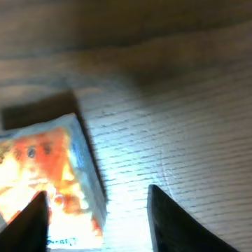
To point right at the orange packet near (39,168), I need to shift 26 mm left and 5 mm up.
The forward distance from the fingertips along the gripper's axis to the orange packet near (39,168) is 21 mm.
